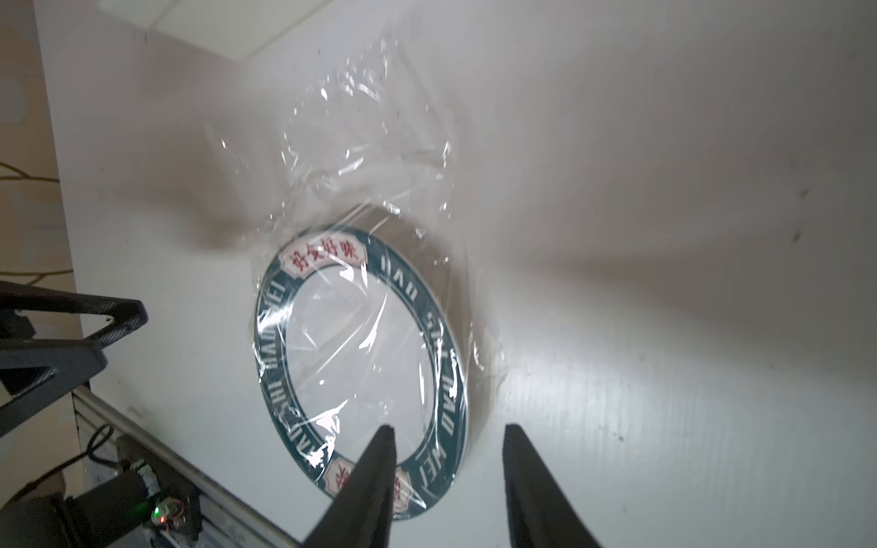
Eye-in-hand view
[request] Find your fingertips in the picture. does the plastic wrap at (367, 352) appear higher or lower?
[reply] higher
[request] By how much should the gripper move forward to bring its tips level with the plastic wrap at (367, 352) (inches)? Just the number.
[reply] 3.8
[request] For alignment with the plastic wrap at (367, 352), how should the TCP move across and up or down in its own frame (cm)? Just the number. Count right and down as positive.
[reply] -5.0, 4.8
